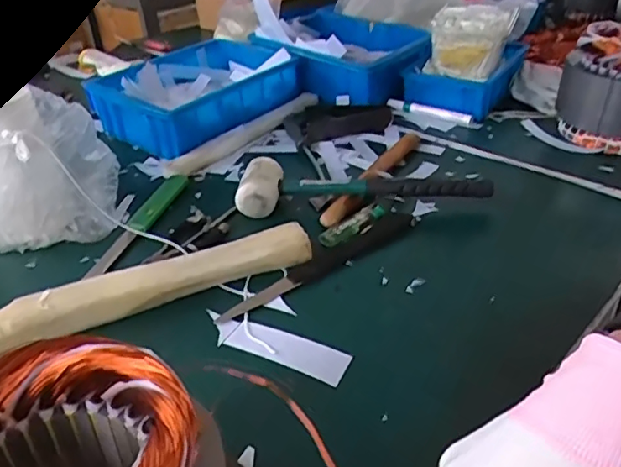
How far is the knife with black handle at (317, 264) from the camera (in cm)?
57.3
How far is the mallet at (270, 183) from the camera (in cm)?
66.2
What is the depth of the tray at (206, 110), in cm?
89.0
